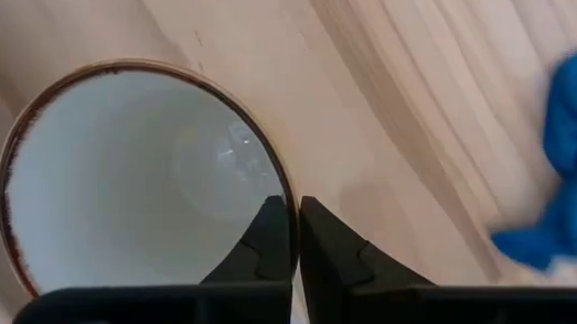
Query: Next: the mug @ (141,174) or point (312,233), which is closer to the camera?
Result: The closer one is point (312,233).
